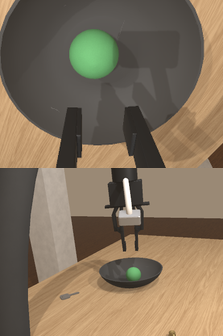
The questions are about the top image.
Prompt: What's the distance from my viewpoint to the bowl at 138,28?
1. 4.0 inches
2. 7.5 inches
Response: 2

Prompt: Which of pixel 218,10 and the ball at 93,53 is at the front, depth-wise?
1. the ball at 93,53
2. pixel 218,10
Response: 1

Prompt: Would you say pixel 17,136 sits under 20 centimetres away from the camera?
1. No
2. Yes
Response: 1

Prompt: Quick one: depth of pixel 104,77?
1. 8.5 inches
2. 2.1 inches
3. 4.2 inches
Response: 1

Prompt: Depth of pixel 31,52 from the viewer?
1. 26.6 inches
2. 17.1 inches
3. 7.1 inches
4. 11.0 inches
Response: 3

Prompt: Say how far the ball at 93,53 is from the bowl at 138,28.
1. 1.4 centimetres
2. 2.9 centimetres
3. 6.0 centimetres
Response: 3

